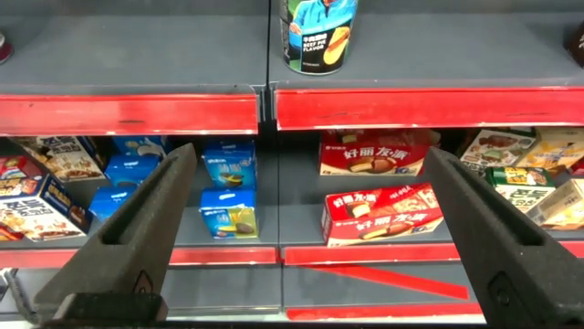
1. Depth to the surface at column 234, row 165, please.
I'd say 61.0 centimetres.
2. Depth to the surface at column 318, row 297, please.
I'd say 93.9 centimetres.
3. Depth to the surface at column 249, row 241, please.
I'd say 63.3 centimetres.
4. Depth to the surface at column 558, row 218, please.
I'd say 60.1 centimetres.
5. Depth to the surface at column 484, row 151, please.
I'd say 64.2 centimetres.
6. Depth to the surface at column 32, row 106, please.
I'd say 29.5 centimetres.
